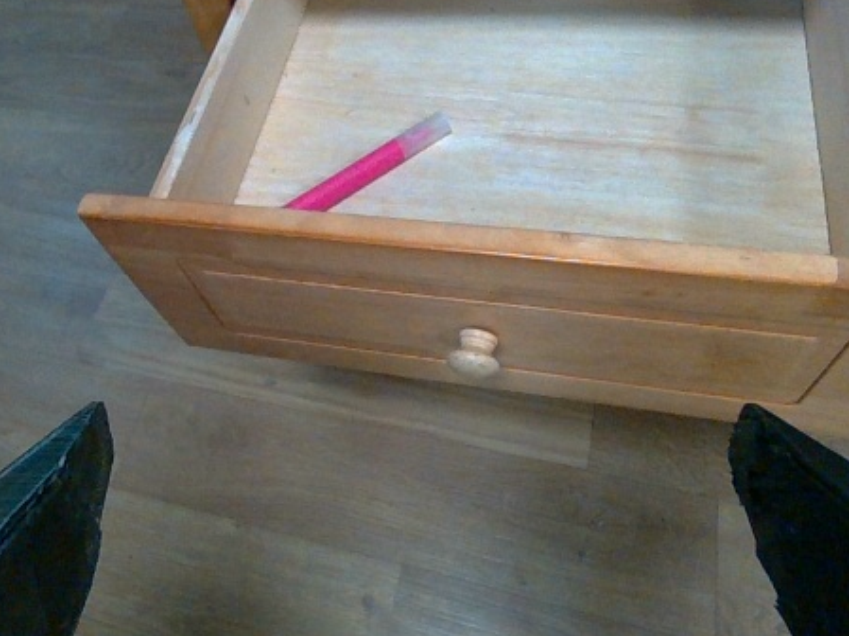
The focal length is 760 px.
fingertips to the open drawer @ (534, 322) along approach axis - 19.7 cm
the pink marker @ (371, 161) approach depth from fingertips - 34.3 cm
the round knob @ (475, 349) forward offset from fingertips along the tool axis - 21.0 cm
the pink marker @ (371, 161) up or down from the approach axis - down
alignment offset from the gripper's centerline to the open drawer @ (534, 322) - 7.5 cm to the right / 12.3 cm down
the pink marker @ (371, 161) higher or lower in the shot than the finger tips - higher
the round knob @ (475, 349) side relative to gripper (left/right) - right
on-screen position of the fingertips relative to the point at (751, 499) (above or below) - above
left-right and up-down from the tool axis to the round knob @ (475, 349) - 5.3 cm to the right / 14.7 cm down
